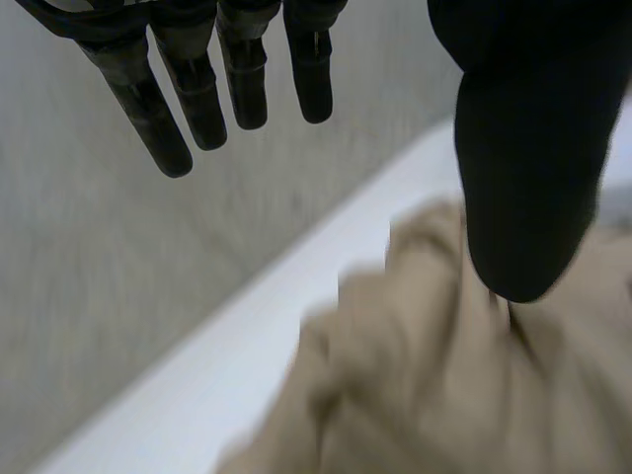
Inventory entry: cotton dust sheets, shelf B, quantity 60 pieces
Q1. What's the length of the vector from the table @ x=197, y=395 to the spot at x=166, y=80 (mm)?
A1. 514 mm.

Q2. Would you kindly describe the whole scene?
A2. A wrinkled beige cloth lies on a white surface whose edge runs diagonally across the view, with a plain grey area beyond it. Several black fingers of a robotic hand hang down from the top, including a thicker one on the right. The background is out of focus.

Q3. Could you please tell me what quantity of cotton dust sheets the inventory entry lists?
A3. The entry lists 60 pieces.

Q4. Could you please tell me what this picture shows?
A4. It is a blurry close view of a crumpled beige cloth on a white surface, with black robotic fingers reaching in from the top.

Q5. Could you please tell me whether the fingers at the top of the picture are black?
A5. Yes, they are black.

